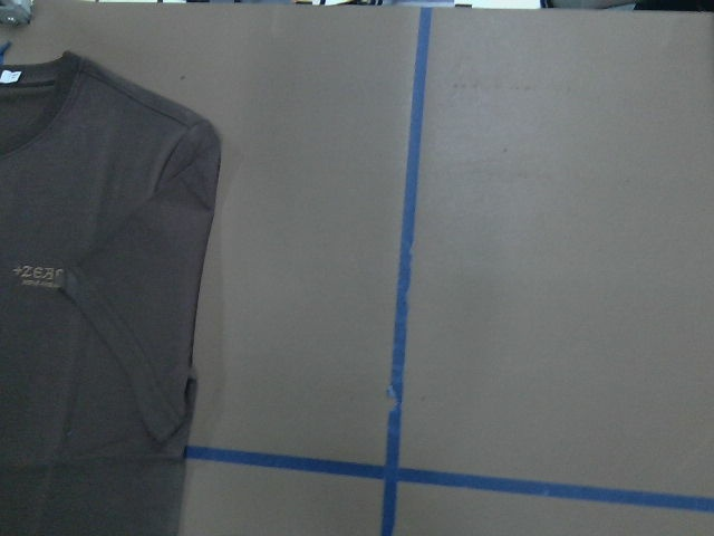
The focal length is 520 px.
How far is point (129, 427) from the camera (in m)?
0.406
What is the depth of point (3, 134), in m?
0.473
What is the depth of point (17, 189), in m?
0.460
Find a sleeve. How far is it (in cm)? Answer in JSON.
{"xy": [132, 287], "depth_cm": 43.2}
